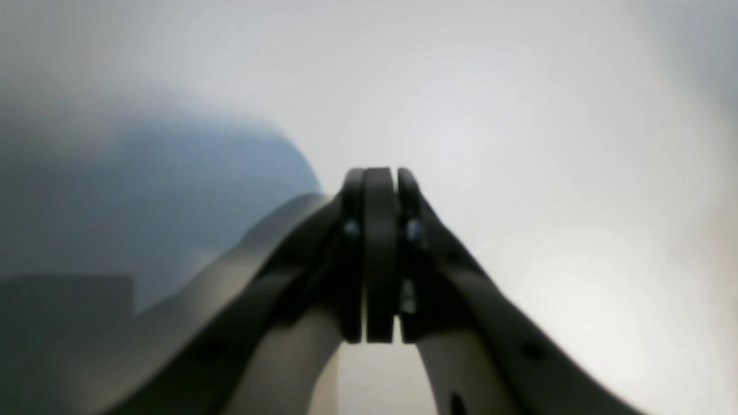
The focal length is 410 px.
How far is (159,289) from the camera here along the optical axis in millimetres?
131

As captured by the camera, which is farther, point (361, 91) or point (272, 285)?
point (361, 91)

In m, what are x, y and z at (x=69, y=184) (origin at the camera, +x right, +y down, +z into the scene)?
(-0.095, -0.007, 0.130)

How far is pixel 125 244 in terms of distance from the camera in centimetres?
13.1

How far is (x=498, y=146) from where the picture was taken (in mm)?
148

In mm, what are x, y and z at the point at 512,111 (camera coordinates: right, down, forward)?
(52, -35, 149)

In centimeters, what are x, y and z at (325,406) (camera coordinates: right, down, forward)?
(-1.5, 6.8, 13.6)

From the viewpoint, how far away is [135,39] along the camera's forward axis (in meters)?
0.133

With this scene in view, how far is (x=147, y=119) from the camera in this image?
13.3cm

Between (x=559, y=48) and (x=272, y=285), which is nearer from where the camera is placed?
(x=272, y=285)

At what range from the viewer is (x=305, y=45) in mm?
140

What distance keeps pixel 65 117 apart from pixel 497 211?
0.146m

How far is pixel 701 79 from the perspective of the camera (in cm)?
16.0

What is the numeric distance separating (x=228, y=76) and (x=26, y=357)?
110 mm

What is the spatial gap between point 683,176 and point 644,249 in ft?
0.111

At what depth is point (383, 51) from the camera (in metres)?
0.143

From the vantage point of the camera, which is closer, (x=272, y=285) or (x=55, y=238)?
(x=272, y=285)

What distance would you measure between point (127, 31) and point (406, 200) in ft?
0.352

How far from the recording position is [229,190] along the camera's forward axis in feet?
0.443

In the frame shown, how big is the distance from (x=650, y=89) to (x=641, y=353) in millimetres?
102

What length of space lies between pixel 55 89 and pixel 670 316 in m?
0.232
